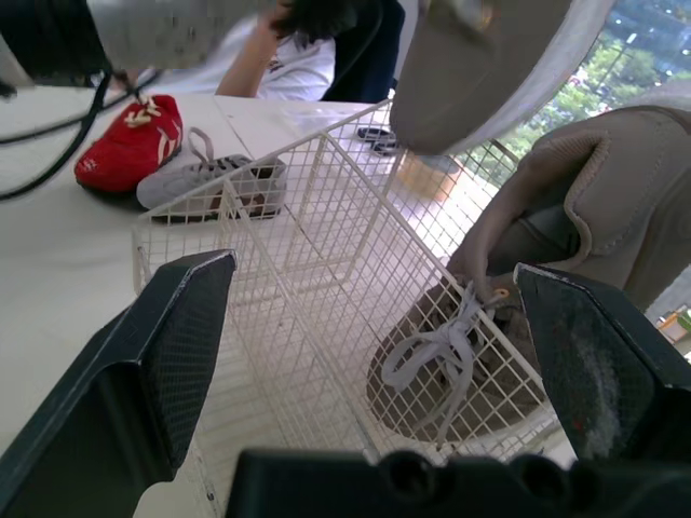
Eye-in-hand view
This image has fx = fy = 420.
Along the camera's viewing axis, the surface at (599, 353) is 69 millimetres out.
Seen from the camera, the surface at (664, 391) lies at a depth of 58 millimetres.
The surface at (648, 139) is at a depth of 142 millimetres.
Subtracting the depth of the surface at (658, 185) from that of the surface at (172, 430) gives -74 millimetres.
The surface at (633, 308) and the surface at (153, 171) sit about 505 millimetres from each other.
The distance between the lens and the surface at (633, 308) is 72 millimetres.
